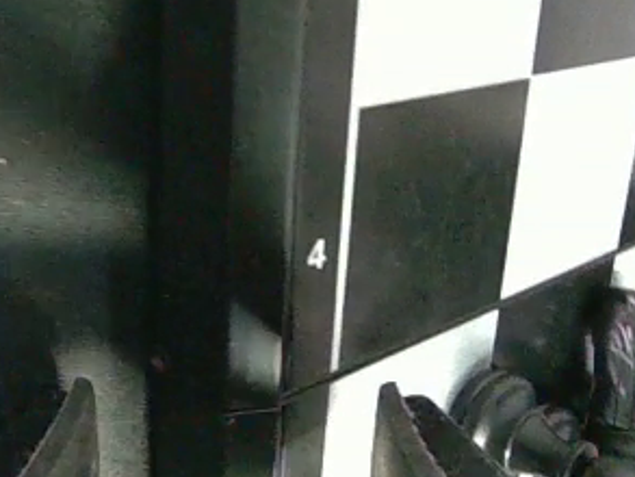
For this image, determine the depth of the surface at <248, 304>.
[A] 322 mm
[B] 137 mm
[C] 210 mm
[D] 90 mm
D
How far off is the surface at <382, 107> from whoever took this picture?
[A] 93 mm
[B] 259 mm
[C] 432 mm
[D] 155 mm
A
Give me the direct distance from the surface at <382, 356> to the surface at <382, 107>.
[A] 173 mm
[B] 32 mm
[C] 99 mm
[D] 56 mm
B
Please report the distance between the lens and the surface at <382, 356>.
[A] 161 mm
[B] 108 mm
B
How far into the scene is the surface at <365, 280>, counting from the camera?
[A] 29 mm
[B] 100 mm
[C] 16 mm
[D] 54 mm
B
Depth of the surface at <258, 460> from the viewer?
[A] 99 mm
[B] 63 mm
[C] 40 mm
A
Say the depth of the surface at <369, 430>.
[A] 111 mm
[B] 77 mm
A
